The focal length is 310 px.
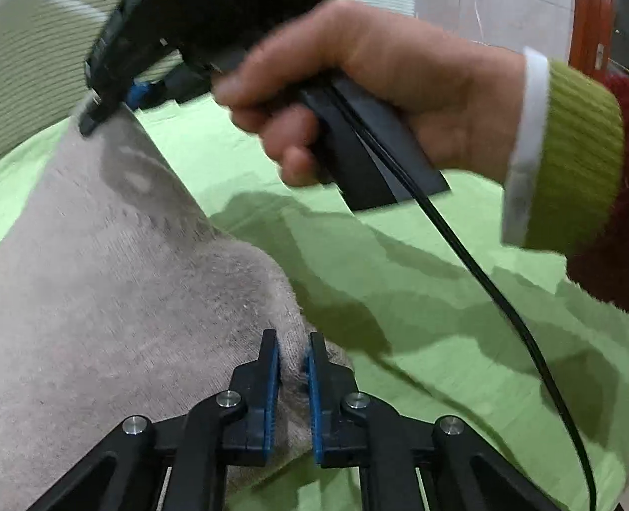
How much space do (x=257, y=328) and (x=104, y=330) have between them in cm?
8.1

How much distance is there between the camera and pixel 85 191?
15.5cm

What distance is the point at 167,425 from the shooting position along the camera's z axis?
0.211ft

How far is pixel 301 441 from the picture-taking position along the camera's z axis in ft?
0.314

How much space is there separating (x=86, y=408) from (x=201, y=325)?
7.4 cm

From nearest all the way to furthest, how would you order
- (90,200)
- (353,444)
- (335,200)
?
(353,444) < (90,200) < (335,200)

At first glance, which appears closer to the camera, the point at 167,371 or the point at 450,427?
the point at 450,427

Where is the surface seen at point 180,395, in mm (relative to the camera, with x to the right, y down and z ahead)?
(-54, 57, 106)

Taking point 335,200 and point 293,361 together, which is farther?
point 335,200

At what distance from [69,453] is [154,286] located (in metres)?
0.098

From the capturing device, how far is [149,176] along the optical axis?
0.528ft

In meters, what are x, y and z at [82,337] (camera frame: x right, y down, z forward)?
(-0.119, 0.042, 0.121)

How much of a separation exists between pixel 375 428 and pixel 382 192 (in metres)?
0.082

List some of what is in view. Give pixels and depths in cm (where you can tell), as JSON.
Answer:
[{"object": "garment", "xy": [99, 304], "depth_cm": 13.2}, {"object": "green bed sheet", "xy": [424, 304]}]

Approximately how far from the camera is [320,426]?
2.62 inches

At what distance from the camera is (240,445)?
0.059 metres

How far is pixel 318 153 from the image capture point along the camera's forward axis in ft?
0.395

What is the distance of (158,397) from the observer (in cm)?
10.6
